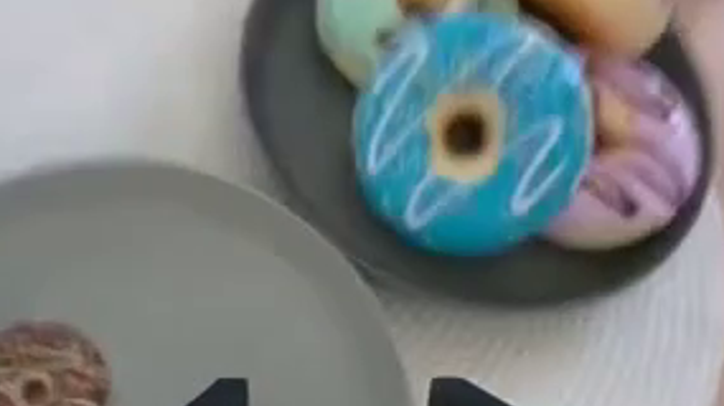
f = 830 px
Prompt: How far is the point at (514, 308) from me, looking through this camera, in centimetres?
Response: It's 30.8 centimetres away.

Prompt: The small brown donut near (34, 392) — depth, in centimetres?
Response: The depth is 25.2 centimetres.

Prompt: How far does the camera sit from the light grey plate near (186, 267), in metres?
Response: Roughly 0.300 metres from the viewpoint.

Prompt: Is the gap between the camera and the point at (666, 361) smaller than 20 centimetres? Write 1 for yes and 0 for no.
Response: 0

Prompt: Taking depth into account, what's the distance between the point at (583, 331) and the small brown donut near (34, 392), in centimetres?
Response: About 20.7 centimetres apart.

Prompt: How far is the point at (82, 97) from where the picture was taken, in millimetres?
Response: It's roughly 325 millimetres from the lens.

